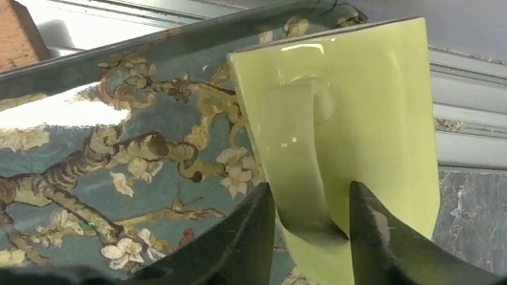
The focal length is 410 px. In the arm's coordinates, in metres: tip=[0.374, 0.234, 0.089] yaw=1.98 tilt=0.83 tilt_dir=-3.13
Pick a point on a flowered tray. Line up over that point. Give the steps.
Flowered tray: at (79, 162)
Where the gripper would land: (309, 193)
Error right in the picture ≈ -0.080 m
Error up in the picture ≈ 0.005 m
Picture right, in the arm's axes = (cos(yaw), sin(yaw)) = (cos(1.98), sin(1.98)) = (-0.398, 0.917)
Picture up, in the arm's axes = (-sin(yaw), cos(yaw)) = (-0.917, -0.398)
Move = error right × picture right + error up × picture up = -0.080 × (-0.398, 0.917) + 0.005 × (-0.917, -0.398) = (0.027, -0.075) m
Target = tip + move = (0.374, 0.234) + (0.027, -0.075) = (0.401, 0.159) m
Distance to move = √(0.027² + (-0.075)²) = 0.080 m
Lined up before moving (within 0.02 m)? 0.080 ≥ 0.02, so no
